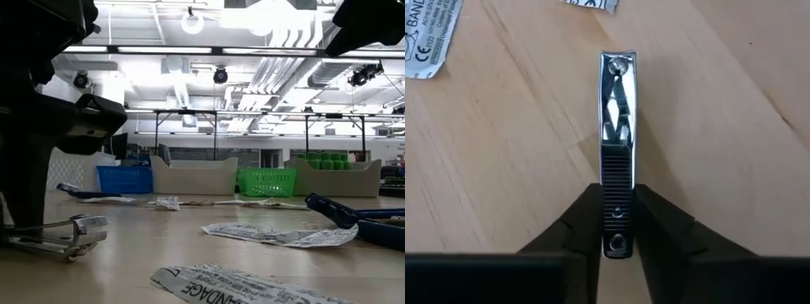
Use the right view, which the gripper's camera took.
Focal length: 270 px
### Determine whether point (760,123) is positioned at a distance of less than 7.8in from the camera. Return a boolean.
true

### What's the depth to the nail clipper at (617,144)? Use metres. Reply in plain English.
Along the camera's viewing axis, the nail clipper at (617,144) is 0.096m out.

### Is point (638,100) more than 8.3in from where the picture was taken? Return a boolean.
false

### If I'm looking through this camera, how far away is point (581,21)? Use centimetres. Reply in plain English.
Point (581,21) appears at a camera distance of 11.1cm.

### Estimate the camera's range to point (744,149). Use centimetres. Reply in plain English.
From the viewpoint of this photo, point (744,149) is 10.5cm away.

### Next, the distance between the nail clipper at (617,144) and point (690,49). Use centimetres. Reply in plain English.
The real-world distance between the nail clipper at (617,144) and point (690,49) is approximately 5.1cm.

